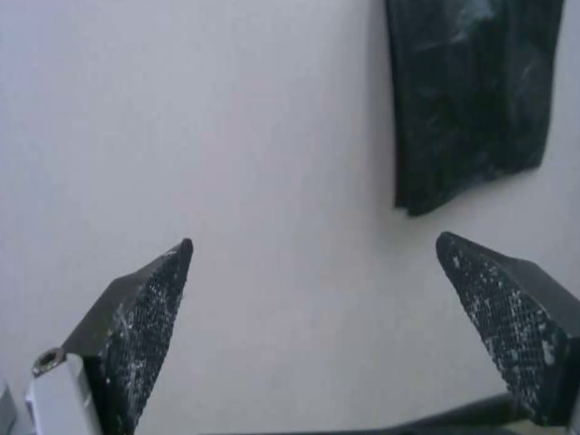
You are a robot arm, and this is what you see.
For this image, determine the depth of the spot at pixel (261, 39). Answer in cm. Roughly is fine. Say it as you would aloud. Forty centimetres.
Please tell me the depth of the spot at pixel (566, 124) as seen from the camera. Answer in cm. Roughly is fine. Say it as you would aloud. Fifty-one centimetres.
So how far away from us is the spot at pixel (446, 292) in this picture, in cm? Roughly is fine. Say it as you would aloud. Fifty-six centimetres.
